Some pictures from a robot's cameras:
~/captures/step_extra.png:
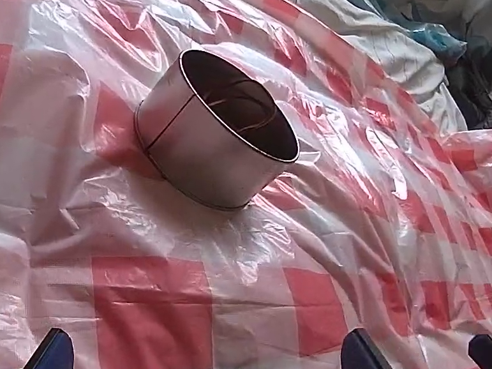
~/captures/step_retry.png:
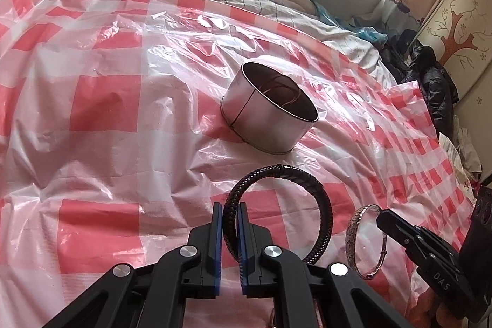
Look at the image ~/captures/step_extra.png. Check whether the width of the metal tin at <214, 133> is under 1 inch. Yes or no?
no
